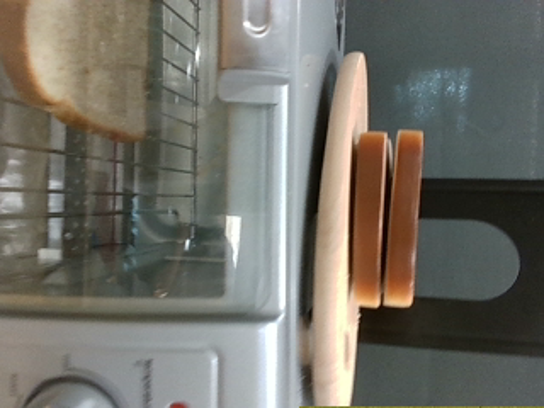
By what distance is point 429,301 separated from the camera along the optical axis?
0.320m

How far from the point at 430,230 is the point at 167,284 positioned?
363 millimetres

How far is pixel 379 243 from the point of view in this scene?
9.27 inches

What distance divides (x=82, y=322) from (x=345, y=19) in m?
0.437

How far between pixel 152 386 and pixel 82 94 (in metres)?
0.131

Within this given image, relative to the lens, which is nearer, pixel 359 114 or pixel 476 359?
pixel 359 114

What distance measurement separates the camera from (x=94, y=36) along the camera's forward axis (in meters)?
0.243

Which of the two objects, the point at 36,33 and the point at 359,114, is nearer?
the point at 36,33

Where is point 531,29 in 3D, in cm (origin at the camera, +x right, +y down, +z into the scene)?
(23.5, -16.1, 48.9)

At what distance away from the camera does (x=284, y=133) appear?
20.2 cm

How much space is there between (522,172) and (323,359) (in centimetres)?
35.1

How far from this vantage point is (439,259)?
50.7 centimetres

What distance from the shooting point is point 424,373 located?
494 mm

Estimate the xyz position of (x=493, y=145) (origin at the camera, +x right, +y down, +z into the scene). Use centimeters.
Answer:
(20.0, -5.3, 49.0)

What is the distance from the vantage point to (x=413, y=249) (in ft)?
0.764

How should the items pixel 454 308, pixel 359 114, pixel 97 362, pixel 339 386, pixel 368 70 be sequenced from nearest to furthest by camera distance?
pixel 97 362, pixel 339 386, pixel 359 114, pixel 454 308, pixel 368 70

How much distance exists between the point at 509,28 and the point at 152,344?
17.91 inches

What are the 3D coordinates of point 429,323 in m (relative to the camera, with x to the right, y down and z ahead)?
(0.089, 0.073, 0.313)

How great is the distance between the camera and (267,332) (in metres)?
0.196

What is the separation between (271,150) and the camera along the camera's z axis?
0.200 meters

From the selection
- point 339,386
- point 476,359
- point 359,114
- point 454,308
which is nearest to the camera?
point 339,386

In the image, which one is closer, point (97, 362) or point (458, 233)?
point (97, 362)

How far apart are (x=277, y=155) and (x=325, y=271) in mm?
53
